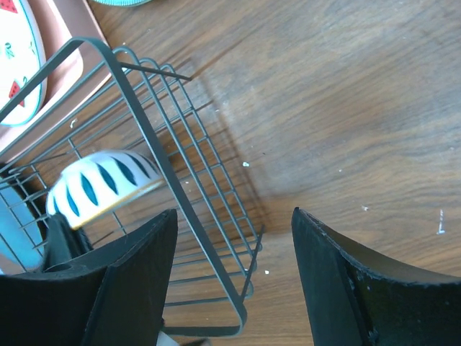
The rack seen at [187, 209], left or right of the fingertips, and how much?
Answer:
3.3 cm to the left or so.
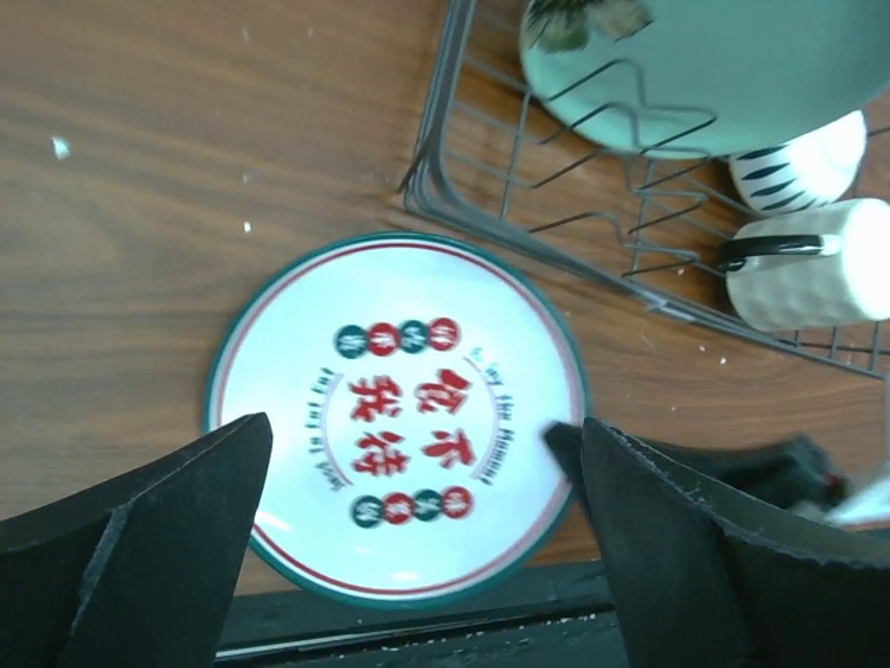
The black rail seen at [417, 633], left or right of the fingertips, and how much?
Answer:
1.4 cm to the left or so.
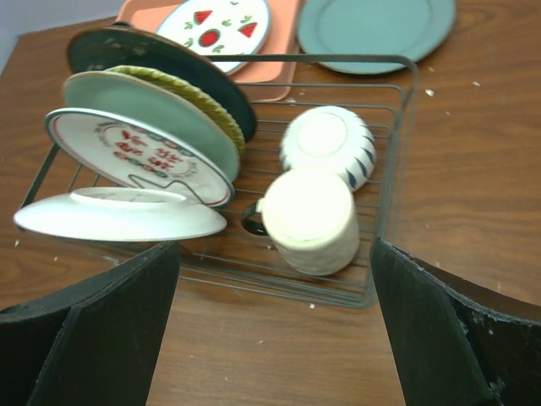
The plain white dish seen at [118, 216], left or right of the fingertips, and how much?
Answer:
13.9 cm to the left or so.
